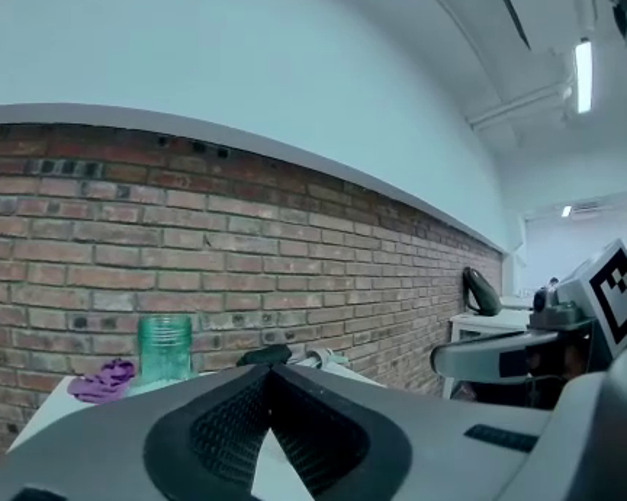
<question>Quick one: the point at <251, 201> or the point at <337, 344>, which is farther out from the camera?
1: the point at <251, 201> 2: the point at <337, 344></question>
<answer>2: the point at <337, 344></answer>
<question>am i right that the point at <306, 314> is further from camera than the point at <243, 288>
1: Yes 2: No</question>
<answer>1: Yes</answer>
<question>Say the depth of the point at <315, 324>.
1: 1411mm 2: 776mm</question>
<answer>2: 776mm</answer>
